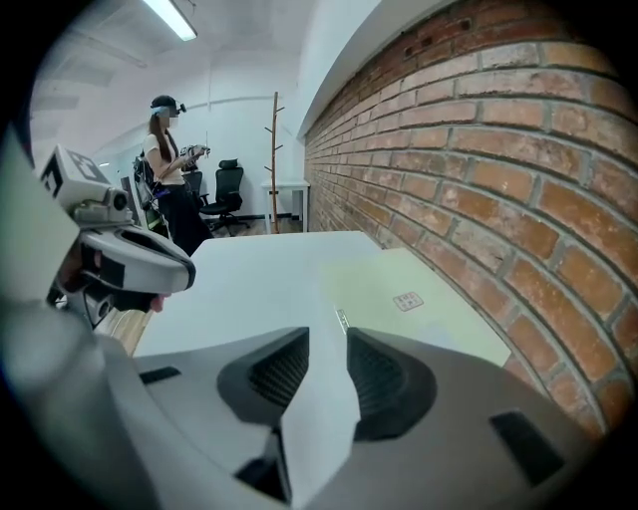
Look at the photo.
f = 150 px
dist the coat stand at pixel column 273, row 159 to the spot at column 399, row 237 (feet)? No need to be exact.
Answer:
5 ft
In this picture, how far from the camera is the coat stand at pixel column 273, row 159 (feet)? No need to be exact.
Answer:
4 ft
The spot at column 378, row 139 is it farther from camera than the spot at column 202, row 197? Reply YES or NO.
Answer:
NO
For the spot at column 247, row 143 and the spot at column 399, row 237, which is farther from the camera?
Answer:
The spot at column 247, row 143
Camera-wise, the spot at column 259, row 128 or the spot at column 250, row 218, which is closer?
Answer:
The spot at column 259, row 128
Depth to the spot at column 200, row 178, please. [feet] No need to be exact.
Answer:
6 ft
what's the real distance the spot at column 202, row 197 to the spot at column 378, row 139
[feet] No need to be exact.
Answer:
9 ft
